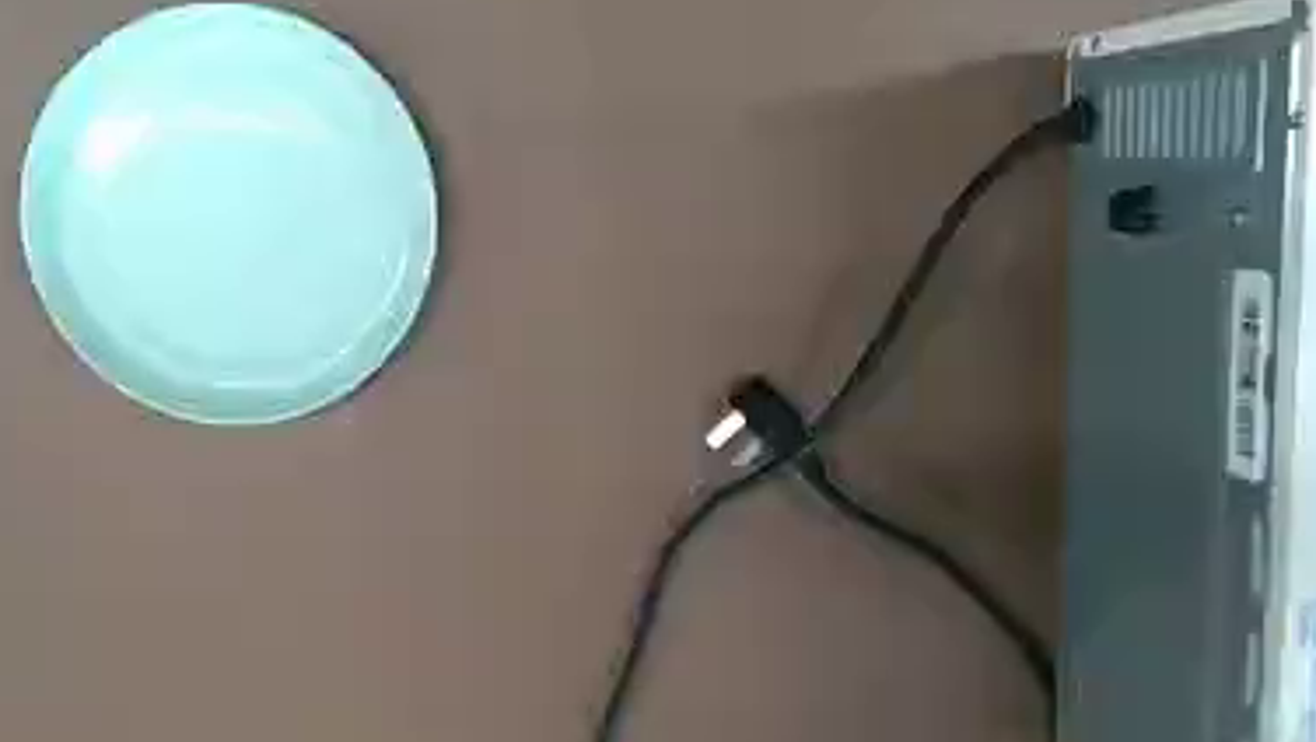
Width across the small pale round plate at [229, 180], please. -> about 18.5 cm
What depth would a depth sensor at the camera report for the small pale round plate at [229, 180]? -> about 60.7 cm
